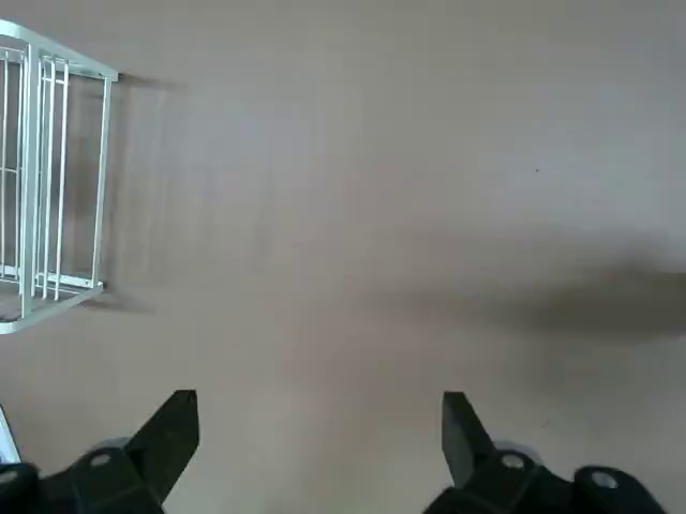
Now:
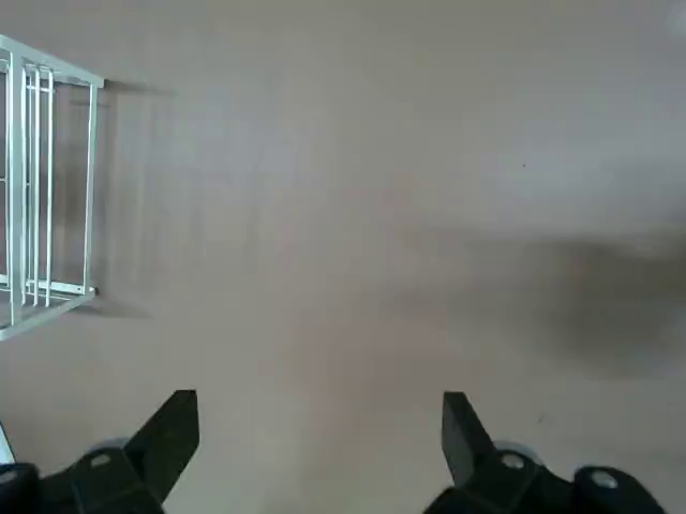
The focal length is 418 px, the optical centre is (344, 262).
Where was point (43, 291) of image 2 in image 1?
[52, 284]
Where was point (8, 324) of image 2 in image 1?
[18, 317]
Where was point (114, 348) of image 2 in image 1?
[120, 343]
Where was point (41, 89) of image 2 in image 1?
[56, 81]
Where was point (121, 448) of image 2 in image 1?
on the gripper
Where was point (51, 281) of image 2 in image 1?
[61, 274]
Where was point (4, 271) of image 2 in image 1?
[13, 263]
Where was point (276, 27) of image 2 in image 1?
[293, 24]
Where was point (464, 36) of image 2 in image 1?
[483, 39]
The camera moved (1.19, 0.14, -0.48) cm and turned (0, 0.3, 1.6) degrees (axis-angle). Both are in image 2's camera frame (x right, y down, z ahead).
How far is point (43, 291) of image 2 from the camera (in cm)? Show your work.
In image 1: (52, 284)
Lens distortion: small
Without the rotation = (52, 284) rotated by (0, -0.3, -1.6) degrees = (49, 292)
Disparity in x = 49 − 43 = 6 px, too small to triangulate
Depth by eye ≈ 61.3 cm
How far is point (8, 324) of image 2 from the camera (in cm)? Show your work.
In image 1: (18, 317)
Lens distortion: small
Without the rotation = (18, 317) rotated by (0, -0.3, -1.6) degrees = (16, 326)
Disparity in x = 16 − 8 = 8 px, too small to triangulate
Depth by eye ≈ 46.9 cm
